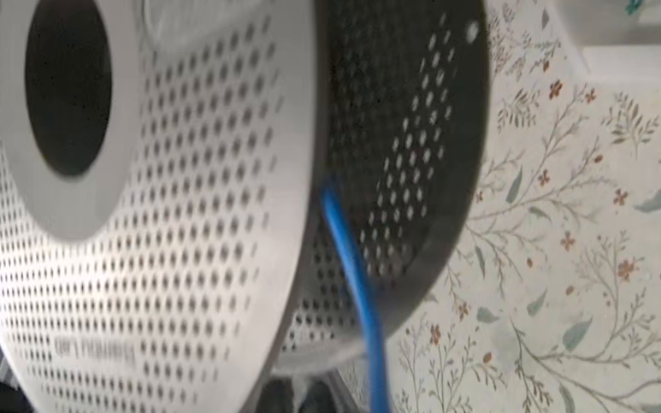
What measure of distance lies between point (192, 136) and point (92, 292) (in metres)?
0.059

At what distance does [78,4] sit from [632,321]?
0.389 meters

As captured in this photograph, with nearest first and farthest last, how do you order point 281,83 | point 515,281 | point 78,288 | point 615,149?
point 281,83, point 78,288, point 615,149, point 515,281

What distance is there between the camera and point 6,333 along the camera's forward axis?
19.9cm

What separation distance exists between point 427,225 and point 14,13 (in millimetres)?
141

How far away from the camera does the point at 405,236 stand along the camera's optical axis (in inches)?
6.68

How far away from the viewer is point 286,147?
101 mm

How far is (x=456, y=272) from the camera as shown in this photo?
0.599 metres

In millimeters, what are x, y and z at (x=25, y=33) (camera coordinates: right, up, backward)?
(-95, 50, -167)

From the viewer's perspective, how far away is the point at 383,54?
163mm

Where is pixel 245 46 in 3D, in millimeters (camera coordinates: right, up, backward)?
(-16, 29, -105)

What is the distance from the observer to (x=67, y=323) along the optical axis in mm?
166

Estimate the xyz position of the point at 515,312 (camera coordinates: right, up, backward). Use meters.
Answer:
(0.151, -0.076, -0.511)

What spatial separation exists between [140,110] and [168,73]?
0.047 feet

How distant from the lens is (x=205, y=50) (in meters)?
0.114

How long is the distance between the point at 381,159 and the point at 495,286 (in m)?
0.401

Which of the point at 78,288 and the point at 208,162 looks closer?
the point at 208,162

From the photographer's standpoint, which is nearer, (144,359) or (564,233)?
(144,359)

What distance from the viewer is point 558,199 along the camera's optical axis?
494 millimetres

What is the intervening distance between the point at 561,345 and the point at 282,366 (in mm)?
369

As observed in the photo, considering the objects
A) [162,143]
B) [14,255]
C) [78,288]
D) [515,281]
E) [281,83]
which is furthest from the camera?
[515,281]

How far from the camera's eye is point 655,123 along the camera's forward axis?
16.70 inches
